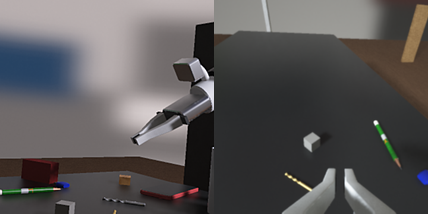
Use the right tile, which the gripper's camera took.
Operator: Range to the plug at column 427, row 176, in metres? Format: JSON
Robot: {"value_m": 0.231}
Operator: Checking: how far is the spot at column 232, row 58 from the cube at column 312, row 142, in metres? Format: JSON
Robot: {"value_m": 0.613}
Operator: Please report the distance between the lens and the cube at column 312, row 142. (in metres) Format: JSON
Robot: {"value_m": 0.284}
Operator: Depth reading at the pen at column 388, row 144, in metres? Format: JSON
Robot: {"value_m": 0.291}
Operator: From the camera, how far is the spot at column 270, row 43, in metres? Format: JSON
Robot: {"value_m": 0.954}
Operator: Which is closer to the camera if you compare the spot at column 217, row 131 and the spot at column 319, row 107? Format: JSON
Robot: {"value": "spot at column 217, row 131"}
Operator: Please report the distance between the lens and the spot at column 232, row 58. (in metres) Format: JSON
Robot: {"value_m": 0.716}
